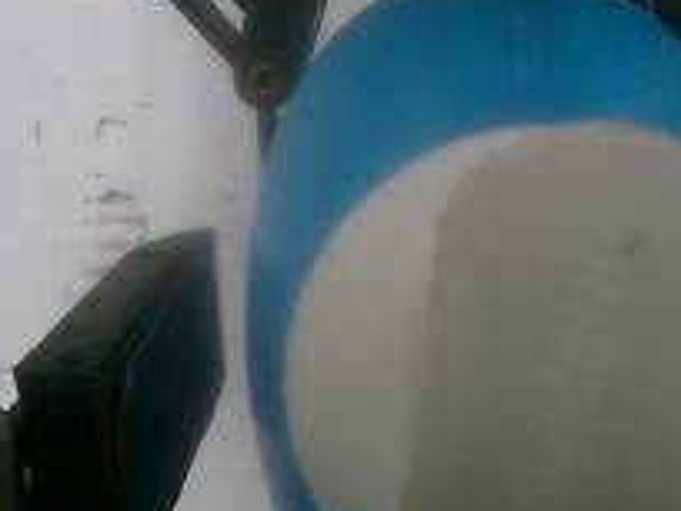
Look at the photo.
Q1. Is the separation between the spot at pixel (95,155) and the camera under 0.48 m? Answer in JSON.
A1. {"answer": true}

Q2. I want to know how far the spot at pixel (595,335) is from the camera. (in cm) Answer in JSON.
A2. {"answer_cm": 6.0}

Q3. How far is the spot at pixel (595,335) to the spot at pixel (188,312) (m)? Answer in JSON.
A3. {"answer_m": 0.053}

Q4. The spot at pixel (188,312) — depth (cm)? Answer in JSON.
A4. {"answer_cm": 9.4}

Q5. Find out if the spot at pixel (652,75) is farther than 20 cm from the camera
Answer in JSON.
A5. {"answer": false}

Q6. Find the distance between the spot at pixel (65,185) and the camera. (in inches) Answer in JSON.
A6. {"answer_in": 13.4}

